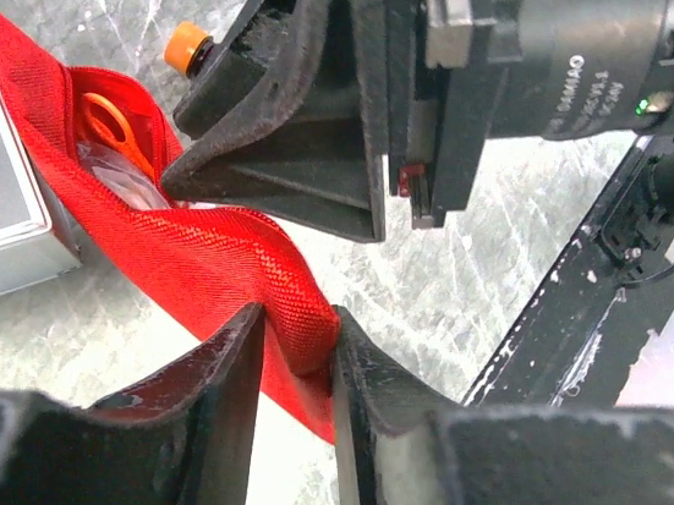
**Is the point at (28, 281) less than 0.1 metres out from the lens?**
No.

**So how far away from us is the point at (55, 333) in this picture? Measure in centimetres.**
Estimated at 26.1 centimetres.

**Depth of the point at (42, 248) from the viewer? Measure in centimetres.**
I'd say 18.6 centimetres.

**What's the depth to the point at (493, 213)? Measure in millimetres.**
It's 392 millimetres away.

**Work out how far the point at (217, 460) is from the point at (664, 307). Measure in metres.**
It comes to 0.484 metres.

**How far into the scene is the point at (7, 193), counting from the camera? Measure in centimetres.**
It's roughly 16.3 centimetres from the lens.

